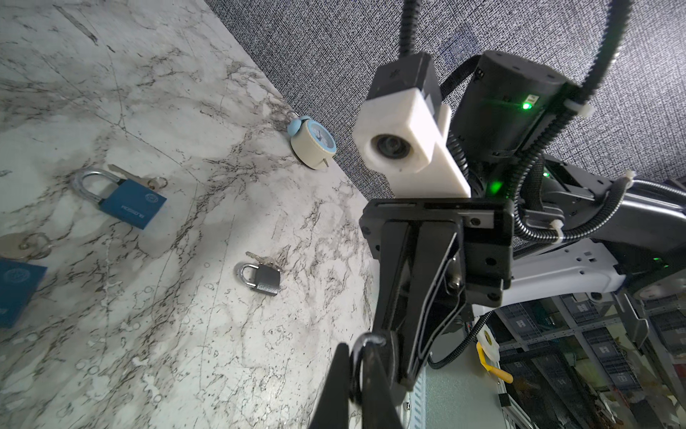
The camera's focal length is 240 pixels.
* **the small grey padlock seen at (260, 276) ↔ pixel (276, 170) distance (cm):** 19
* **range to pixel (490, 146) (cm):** 18
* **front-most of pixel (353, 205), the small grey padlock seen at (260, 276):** small grey padlock seen at (260, 276)
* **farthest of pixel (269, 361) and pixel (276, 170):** pixel (276, 170)
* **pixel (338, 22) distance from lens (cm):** 52
